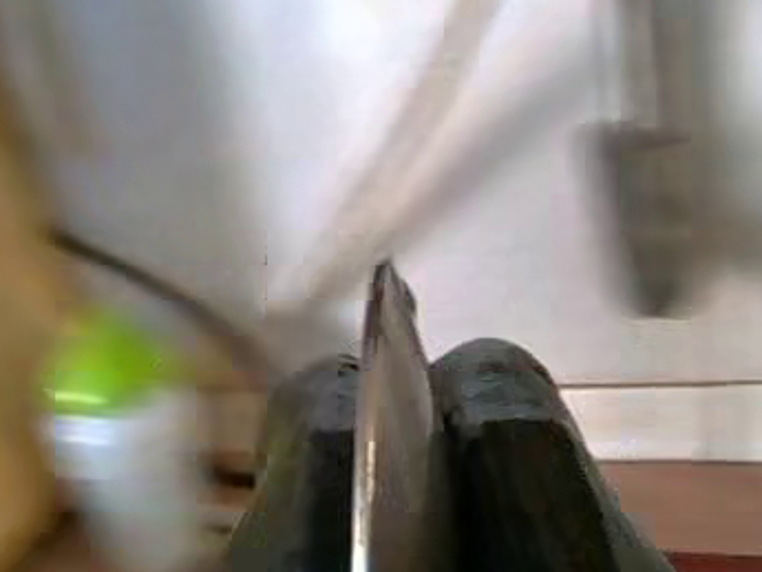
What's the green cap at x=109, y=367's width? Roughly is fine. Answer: Roughly 5 cm.
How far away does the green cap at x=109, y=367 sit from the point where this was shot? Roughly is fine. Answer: That's 34 cm.
